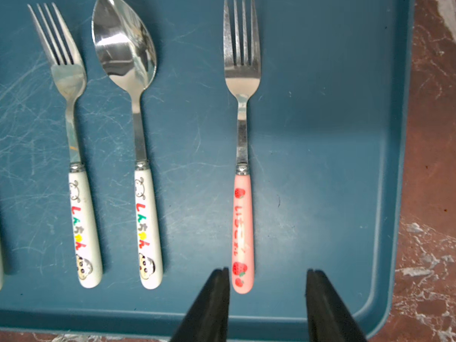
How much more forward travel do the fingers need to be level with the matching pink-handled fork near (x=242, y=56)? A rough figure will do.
Around 0.11 m to go.
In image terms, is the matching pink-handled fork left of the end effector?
Yes
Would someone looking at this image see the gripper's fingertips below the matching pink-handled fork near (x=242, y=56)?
Yes.
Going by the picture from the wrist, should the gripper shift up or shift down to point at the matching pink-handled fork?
Shift up, then it points at the matching pink-handled fork.
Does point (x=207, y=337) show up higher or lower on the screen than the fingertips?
In the picture, point (x=207, y=337) appears lower than the fingertips.
